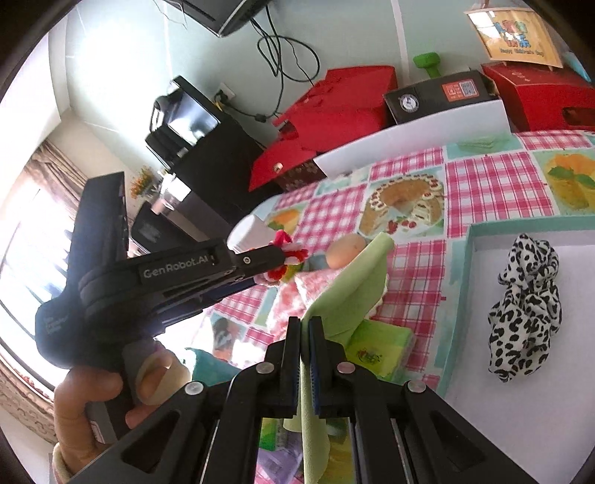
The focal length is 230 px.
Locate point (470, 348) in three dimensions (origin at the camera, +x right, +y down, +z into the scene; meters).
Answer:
(0.117, 0.060, 0.118)

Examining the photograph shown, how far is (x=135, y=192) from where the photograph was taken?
1.55 meters

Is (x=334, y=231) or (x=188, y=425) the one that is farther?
(x=334, y=231)

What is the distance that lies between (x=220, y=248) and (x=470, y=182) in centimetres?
26.0

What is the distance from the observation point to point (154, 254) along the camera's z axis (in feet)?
0.29

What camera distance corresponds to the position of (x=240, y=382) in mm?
70

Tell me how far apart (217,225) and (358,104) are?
2.296 ft

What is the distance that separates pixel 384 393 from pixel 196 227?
1.02 m

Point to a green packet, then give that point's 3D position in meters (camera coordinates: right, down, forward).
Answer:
(379,350), at (0.056, 0.062, 0.147)

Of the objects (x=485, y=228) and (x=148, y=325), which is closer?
(x=148, y=325)

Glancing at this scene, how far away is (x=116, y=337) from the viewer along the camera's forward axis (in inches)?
3.10

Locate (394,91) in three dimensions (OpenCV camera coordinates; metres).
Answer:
(0.151, -0.276, 0.271)

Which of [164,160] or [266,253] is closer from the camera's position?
[266,253]

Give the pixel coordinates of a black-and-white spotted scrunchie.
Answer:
(524,313)

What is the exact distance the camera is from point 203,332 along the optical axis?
38.2cm

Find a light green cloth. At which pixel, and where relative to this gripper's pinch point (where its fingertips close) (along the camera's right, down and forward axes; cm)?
[350,290], offset (2.7, -2.0, 0.1)

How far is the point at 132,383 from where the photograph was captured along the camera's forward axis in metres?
0.09

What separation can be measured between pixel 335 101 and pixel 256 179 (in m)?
0.38

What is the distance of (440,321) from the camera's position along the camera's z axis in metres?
0.15

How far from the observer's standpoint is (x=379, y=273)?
0.475 ft
